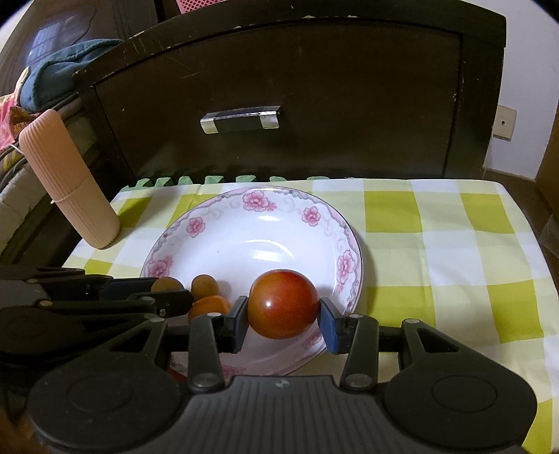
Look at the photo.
Ranking the surface at <439, 272> and the surface at <253, 177> by depth, the farther comes out as the surface at <253, 177>.
The distance of the surface at <371, 313> from the surface at <439, 272> is about 7.1 cm.
Between the surface at <451, 121> and the surface at <362, 350>, the nearer to the camera turns out to be the surface at <362, 350>.
From the viewpoint of this photo, the surface at <229, 110> is 25.8 cm away.
